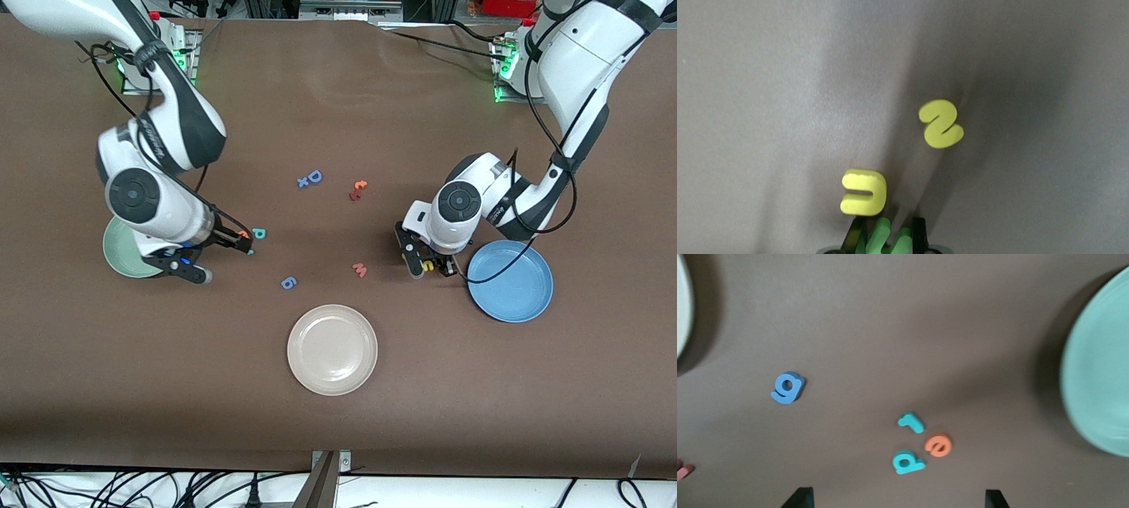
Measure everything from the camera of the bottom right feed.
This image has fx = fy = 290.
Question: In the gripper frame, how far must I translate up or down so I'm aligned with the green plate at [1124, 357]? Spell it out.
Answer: eight centimetres up

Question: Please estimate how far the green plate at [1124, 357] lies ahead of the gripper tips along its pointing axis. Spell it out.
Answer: thirteen centimetres

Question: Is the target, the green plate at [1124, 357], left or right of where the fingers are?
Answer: right

